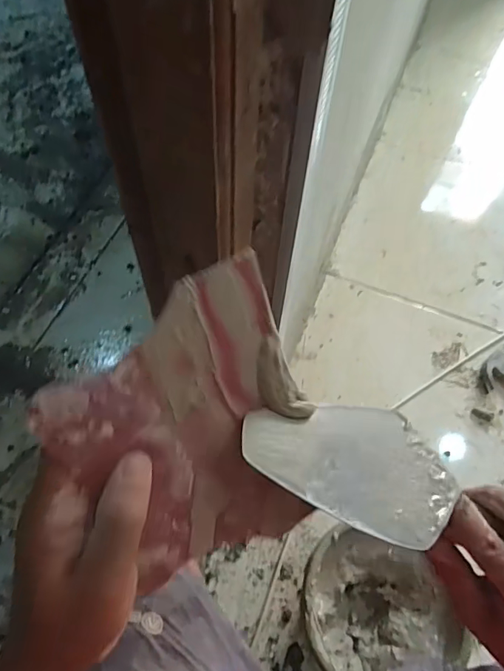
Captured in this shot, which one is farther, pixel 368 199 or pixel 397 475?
pixel 368 199

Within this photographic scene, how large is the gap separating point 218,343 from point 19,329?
84.6cm

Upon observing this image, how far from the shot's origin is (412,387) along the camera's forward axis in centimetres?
95.6

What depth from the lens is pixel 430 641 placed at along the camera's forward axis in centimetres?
64.2

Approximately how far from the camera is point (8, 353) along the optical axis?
0.946m

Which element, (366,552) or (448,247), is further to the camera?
(448,247)

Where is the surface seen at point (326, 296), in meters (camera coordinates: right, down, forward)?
(0.166, -0.087, 1.056)

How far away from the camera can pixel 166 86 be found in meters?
0.272

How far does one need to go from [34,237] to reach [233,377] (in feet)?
3.198

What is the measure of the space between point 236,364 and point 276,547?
0.643 metres

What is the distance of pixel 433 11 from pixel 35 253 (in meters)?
1.422

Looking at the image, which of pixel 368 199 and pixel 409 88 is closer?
pixel 368 199

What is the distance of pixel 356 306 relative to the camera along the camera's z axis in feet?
3.379

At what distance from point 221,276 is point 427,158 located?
1150mm

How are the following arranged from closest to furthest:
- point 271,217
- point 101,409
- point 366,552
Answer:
point 101,409
point 271,217
point 366,552

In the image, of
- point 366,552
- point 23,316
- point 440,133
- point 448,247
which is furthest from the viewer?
point 440,133

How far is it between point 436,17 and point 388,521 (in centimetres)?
171.0

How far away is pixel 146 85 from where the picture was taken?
276mm

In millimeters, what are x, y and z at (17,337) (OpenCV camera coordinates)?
(-474, 3, 968)

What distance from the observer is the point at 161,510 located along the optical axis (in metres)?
0.267

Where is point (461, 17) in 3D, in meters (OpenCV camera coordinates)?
(0.637, -0.965, 1.449)

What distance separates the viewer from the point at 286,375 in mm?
282

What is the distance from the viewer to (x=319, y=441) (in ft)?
0.931
